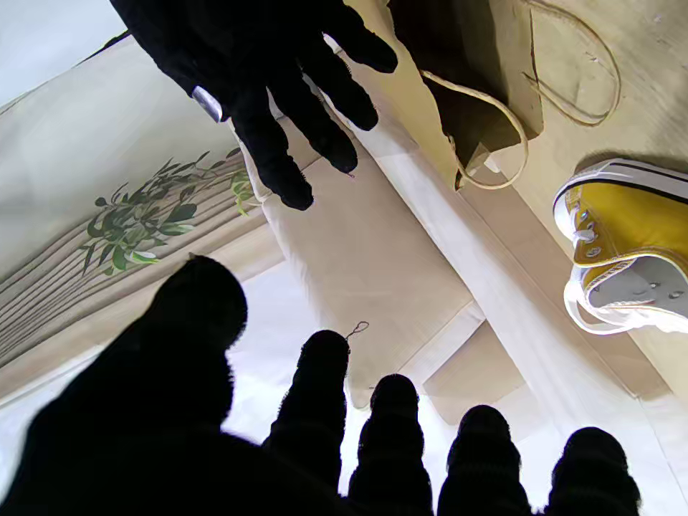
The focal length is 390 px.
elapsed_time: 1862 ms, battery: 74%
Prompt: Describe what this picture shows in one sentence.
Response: Two black hand-like grippers reach over beige and white fabric, with a paper bag with rope handles and a yellow sneaker off to the right.

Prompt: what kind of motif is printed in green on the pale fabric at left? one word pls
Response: Leaves

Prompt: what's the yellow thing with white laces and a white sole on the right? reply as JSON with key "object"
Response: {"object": "sneaker"}

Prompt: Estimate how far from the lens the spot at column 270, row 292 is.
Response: Approximately 626 mm.

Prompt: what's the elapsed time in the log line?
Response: The elapsed time is 1862 ms.

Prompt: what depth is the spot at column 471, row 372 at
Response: 540 mm.

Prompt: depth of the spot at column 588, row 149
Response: About 280 mm.

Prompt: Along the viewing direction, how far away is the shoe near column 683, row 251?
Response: Maybe 204 mm.

